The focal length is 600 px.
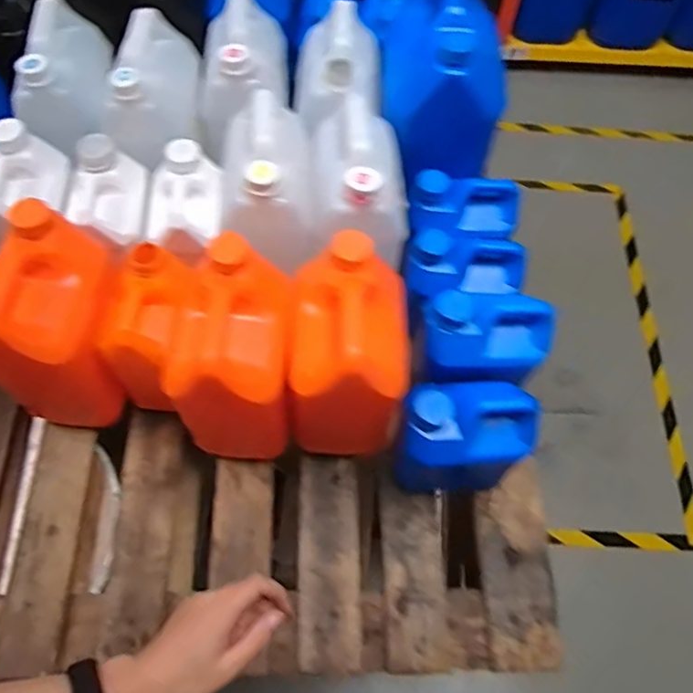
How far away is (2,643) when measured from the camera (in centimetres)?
74.1

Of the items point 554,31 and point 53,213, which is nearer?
point 53,213

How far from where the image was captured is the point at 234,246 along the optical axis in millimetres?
665

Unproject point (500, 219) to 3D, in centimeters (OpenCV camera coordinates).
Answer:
(22.3, -18.4, 86.5)

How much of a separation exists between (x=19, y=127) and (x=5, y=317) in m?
0.33

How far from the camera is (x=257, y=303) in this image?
2.236ft

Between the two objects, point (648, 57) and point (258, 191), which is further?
point (648, 57)

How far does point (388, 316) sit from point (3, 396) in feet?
2.04

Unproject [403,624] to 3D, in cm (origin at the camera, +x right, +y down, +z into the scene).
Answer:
(7.3, 35.8, 76.7)

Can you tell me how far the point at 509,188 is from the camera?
846 mm

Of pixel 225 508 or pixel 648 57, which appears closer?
pixel 225 508

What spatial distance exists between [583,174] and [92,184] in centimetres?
176.0

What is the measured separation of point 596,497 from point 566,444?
6.00 inches

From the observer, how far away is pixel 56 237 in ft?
2.29

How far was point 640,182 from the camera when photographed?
201.7 cm

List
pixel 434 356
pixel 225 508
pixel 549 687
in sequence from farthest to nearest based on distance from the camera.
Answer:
1. pixel 549 687
2. pixel 225 508
3. pixel 434 356

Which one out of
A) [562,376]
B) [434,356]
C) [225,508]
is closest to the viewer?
[434,356]

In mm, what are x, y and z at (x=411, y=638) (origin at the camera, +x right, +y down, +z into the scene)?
(83, 372, 761)

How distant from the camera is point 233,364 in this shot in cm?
61.9

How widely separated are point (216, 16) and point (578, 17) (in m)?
1.66

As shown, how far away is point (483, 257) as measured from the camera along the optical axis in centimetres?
81.1

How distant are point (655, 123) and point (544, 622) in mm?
2307

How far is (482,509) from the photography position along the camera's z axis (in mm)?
833
